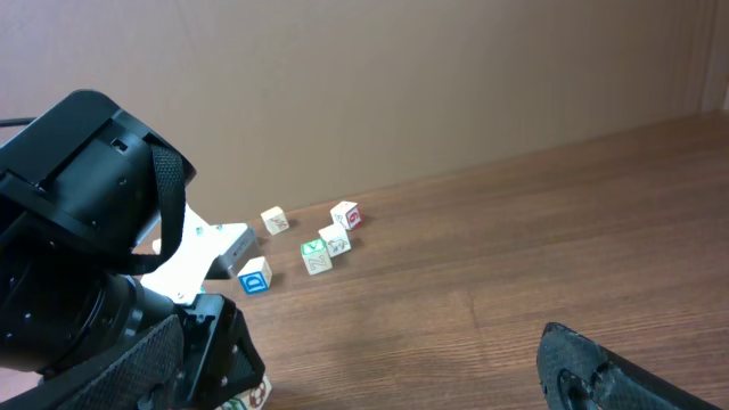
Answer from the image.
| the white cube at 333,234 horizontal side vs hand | left |
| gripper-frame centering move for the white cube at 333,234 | 38 millimeters to the left / 162 millimeters down |
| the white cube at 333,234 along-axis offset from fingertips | 346 millimeters |
